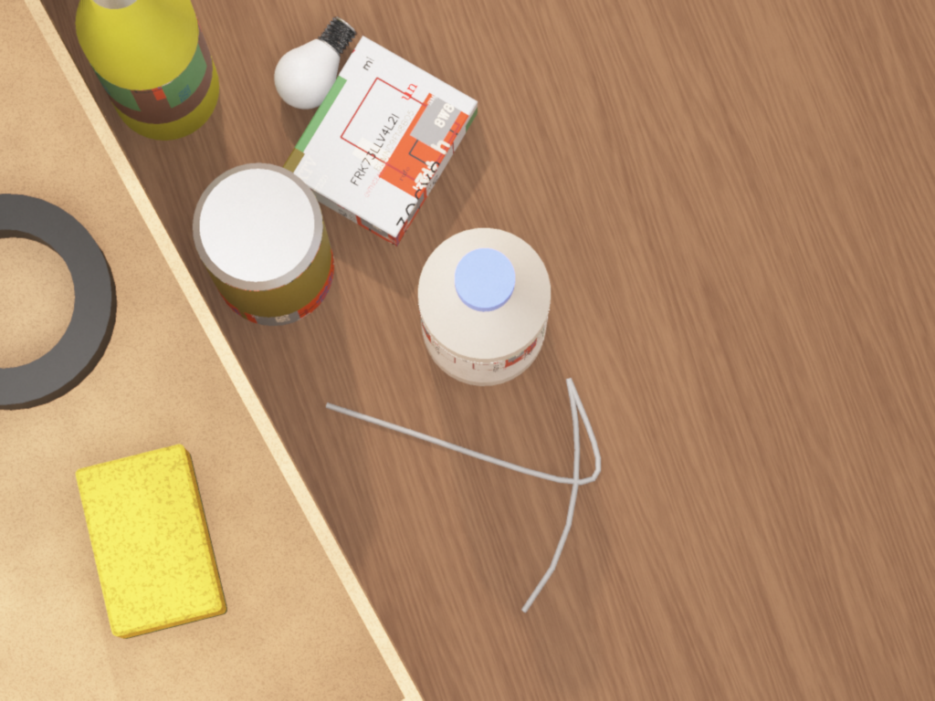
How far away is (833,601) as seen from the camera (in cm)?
147.1

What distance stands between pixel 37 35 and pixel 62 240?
0.125m

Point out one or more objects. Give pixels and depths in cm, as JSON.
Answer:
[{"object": "sponge", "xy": [151, 541], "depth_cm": 143.7}, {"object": "bulb", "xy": [313, 66], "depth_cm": 148.2}]

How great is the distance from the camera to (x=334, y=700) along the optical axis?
1461mm

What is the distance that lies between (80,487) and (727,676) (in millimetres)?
360

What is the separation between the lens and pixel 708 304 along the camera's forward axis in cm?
149.5

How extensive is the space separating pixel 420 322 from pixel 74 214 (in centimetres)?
20.0

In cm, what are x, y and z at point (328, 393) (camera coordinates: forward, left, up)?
(148.9, 7.6, -2.4)

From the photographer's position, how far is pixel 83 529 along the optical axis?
4.839 ft

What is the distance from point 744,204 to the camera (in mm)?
1504

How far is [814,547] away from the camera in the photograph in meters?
1.475

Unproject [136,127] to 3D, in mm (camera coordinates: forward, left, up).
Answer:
(1492, 181, 122)

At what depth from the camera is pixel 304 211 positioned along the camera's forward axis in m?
1.379

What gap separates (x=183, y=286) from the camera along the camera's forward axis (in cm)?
132.5

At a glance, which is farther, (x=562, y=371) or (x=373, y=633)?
(x=562, y=371)

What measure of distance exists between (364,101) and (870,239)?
0.945ft

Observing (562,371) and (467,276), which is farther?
(562,371)
